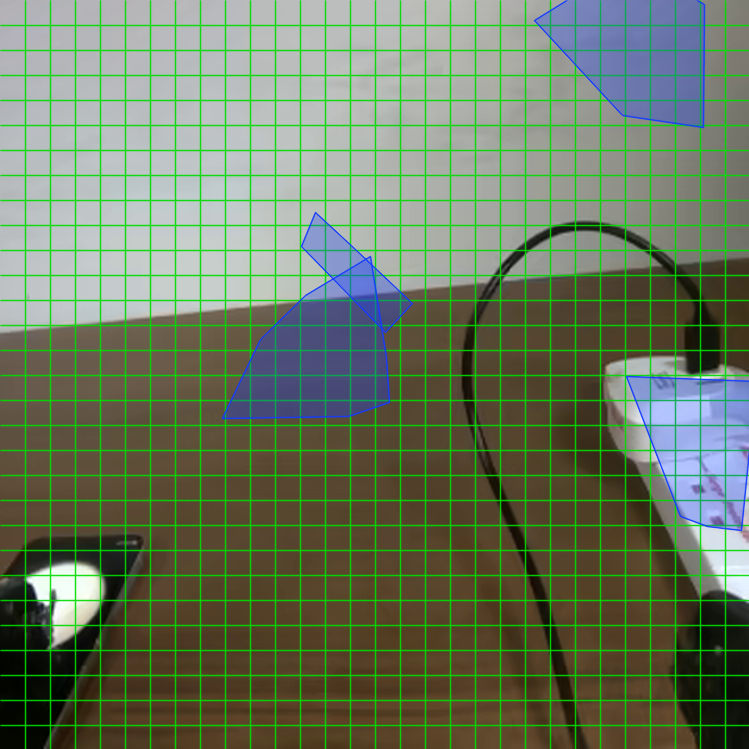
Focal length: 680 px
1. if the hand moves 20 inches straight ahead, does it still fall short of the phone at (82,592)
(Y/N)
N
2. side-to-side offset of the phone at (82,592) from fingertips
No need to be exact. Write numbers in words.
Six inches to the left
